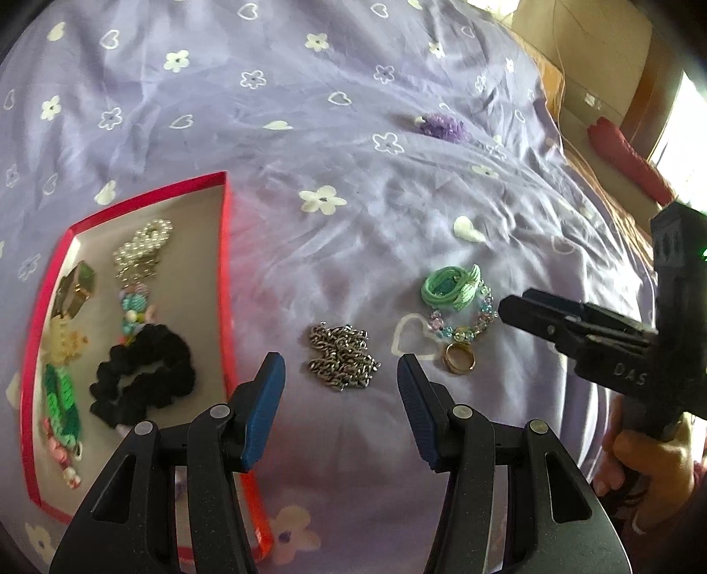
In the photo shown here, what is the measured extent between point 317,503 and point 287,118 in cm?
40.4

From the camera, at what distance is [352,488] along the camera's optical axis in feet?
0.390

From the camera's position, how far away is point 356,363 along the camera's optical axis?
16.3 cm

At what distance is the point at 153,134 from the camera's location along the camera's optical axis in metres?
0.268

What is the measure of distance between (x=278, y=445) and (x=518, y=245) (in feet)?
0.937

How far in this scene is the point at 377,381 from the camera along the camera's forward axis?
157 millimetres

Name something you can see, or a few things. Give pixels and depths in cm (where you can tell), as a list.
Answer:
- purple bedspread (354,133): 31.2 cm
- silver chain (343,362)
- red box (226,274)

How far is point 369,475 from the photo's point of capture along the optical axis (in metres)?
0.123

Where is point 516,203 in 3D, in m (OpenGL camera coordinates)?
(0.224, 0.111, -0.283)

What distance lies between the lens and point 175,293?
0.178 metres

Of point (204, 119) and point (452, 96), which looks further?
point (452, 96)

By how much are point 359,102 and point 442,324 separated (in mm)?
381

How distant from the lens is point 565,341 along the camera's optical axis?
0.350 ft

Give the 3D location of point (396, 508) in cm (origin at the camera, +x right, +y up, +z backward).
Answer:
(2.9, -11.2, -10.6)

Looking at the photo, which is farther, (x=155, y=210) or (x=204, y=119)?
(x=204, y=119)

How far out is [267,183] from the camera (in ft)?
0.820

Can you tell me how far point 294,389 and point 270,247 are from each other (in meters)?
0.112

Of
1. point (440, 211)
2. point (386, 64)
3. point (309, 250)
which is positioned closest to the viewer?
point (309, 250)
